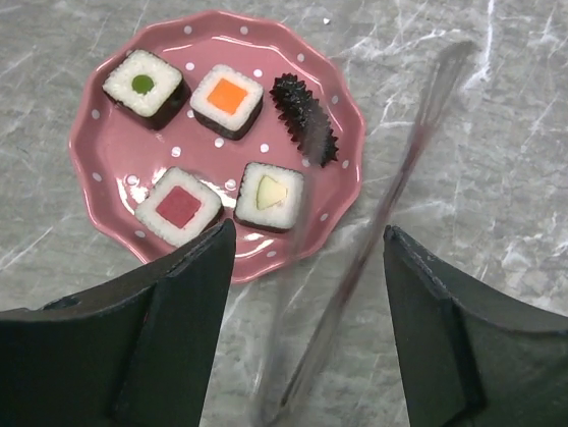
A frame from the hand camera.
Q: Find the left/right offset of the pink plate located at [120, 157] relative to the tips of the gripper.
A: left by 134 millimetres
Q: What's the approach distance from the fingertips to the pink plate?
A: roughly 102 millimetres
